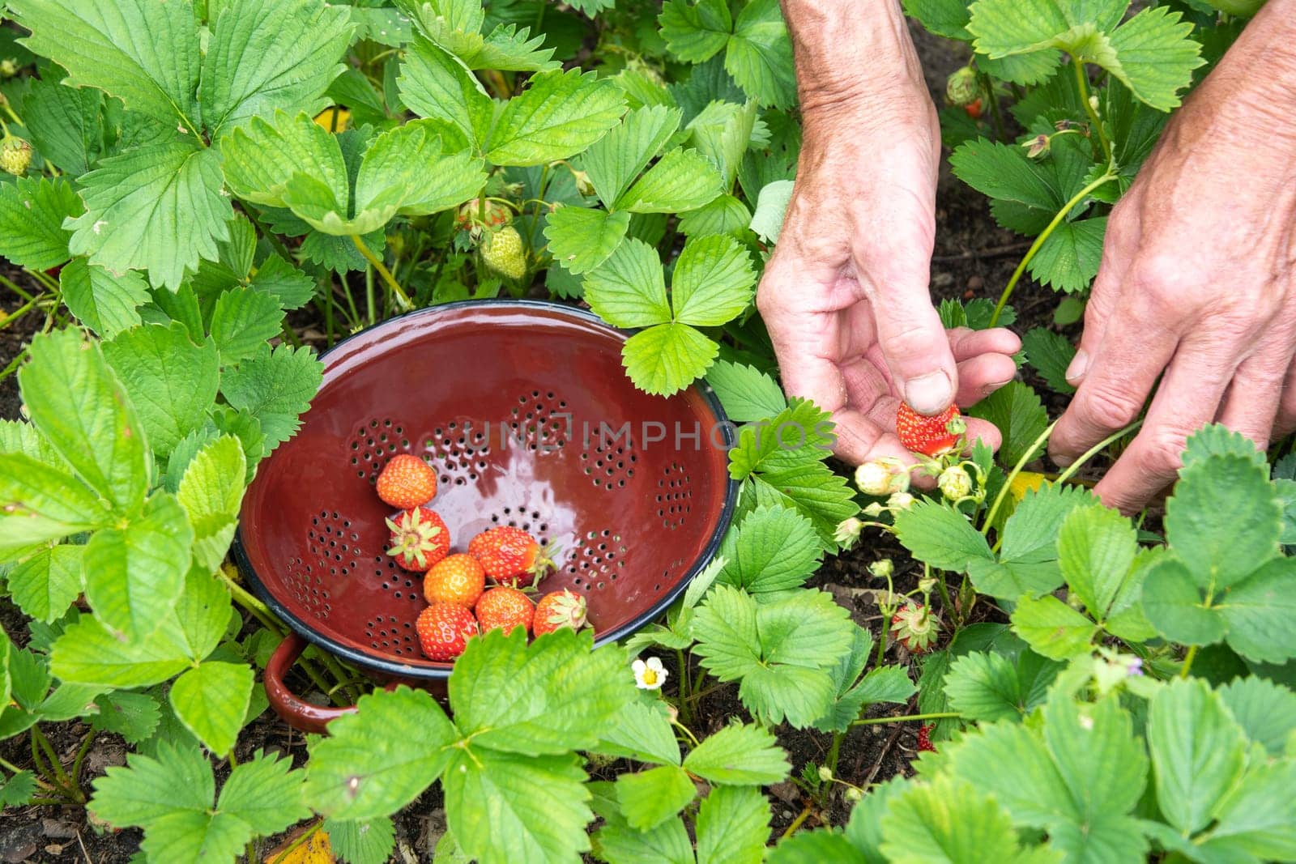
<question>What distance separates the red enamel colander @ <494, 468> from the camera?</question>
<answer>694 mm</answer>
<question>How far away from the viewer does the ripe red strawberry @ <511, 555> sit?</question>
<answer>646 mm</answer>
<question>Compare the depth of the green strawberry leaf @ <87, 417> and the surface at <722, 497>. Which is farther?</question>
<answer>The surface at <722, 497></answer>
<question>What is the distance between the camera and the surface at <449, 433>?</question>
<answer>688 mm</answer>
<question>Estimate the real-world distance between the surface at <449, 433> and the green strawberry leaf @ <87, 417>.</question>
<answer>222 mm</answer>
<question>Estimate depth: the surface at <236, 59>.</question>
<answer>591 mm</answer>
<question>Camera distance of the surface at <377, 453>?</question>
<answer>671 mm</answer>
